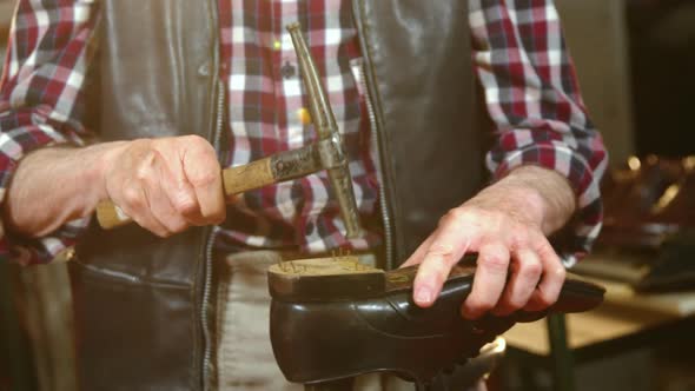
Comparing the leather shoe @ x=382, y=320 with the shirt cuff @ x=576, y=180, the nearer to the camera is the leather shoe.
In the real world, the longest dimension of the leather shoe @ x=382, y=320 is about 267 mm.
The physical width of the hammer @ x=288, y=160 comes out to 187 mm.
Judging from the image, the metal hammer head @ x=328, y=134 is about 189 mm long.
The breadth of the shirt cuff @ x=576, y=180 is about 98 mm.
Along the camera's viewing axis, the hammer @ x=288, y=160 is 900 mm out.
